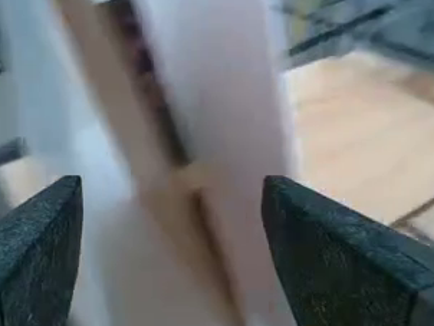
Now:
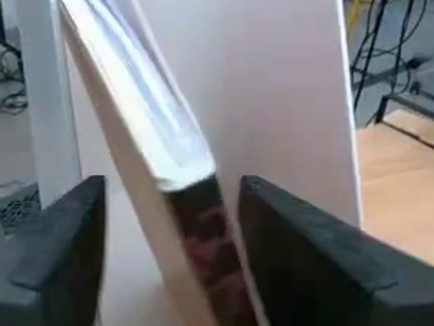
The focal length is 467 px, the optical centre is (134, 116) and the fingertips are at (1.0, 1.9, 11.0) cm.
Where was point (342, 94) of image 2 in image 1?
[261, 11]
